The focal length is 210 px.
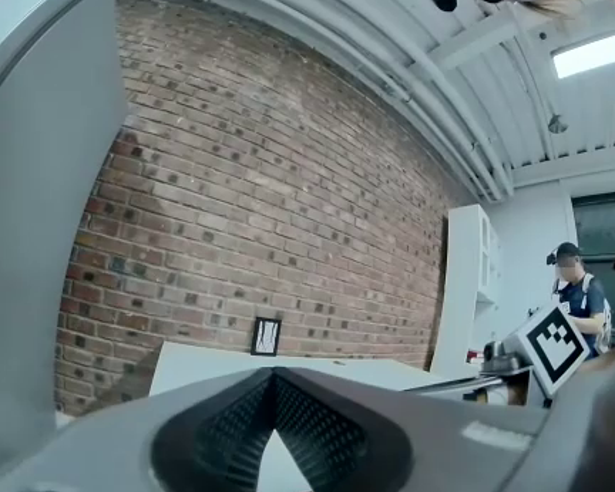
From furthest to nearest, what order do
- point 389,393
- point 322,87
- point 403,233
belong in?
point 403,233 → point 322,87 → point 389,393

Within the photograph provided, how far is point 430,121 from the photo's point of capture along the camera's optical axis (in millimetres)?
1545

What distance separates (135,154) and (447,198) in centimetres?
226.9

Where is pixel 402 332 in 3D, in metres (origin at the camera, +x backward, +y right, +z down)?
(-1.297, 0.621, 0.537)

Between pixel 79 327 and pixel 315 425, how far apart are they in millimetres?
842

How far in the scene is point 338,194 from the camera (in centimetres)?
108.0

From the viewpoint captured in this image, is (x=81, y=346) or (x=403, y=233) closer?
(x=81, y=346)

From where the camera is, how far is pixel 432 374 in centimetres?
94.6

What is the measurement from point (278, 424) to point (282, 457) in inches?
11.29

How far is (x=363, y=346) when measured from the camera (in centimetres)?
109.6

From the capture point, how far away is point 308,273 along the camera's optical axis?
93.8 cm

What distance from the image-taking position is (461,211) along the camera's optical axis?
158.1cm

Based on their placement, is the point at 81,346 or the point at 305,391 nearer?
the point at 305,391

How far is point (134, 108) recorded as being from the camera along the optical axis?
588 mm

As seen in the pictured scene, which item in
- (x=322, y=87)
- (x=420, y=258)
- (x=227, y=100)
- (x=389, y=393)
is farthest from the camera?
(x=420, y=258)

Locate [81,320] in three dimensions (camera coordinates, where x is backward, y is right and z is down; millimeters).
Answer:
(-435, -722, 236)

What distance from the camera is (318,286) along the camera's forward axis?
96.0cm

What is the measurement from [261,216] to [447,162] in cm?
210.3

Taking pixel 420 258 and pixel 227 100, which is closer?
pixel 227 100

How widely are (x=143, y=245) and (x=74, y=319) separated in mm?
355

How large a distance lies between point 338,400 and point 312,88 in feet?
4.55

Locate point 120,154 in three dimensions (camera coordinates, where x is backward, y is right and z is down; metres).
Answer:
(-0.558, -0.643, -0.349)

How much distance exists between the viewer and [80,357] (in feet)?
1.34
